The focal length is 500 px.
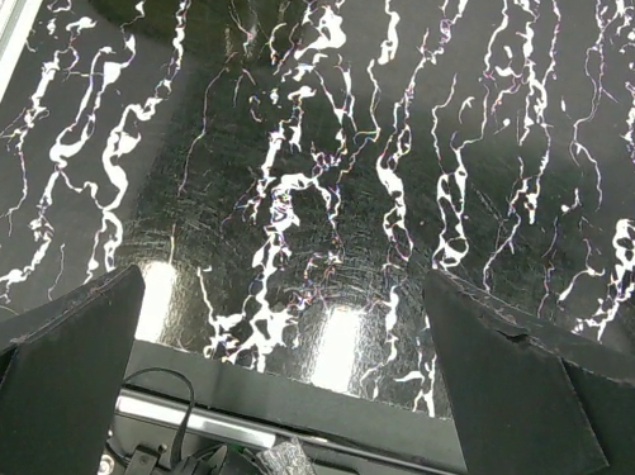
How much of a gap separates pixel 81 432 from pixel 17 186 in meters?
0.322

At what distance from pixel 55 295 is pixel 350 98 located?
28.2 cm

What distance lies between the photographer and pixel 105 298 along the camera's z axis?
0.118 m

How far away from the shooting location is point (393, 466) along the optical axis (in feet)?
1.264

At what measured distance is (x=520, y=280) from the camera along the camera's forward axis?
16.63 inches

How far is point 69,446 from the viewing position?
10.0 cm

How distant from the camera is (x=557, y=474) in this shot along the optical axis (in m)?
0.082

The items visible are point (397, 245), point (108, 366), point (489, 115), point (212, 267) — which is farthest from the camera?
point (489, 115)

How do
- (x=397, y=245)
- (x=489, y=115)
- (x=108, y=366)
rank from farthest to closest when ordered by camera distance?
(x=489, y=115), (x=397, y=245), (x=108, y=366)

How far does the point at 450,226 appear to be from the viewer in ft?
1.371

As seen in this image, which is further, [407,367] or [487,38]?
[487,38]

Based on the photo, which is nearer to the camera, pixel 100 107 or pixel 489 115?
pixel 100 107

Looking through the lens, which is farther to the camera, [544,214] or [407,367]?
[544,214]

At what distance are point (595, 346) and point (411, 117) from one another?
0.355m

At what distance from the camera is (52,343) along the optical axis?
0.300ft

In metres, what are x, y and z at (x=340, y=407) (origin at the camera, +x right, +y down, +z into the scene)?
(0.017, 0.131, 0.388)

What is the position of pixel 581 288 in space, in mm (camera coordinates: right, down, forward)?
(223, 43, 431)

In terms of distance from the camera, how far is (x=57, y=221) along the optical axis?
364mm

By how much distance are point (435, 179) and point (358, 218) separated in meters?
0.076

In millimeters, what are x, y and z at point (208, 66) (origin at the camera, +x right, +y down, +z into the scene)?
(-91, -142, 400)

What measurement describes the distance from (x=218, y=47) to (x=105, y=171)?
13.9cm

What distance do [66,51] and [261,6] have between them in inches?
6.53

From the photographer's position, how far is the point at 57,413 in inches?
3.72
